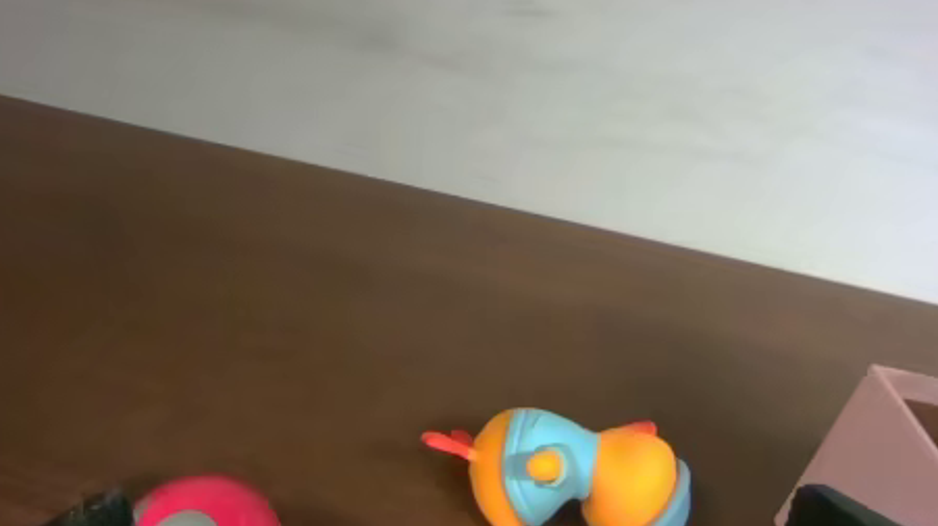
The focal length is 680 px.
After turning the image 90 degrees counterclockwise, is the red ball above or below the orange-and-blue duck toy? Below
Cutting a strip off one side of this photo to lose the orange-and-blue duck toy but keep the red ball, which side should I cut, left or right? Right
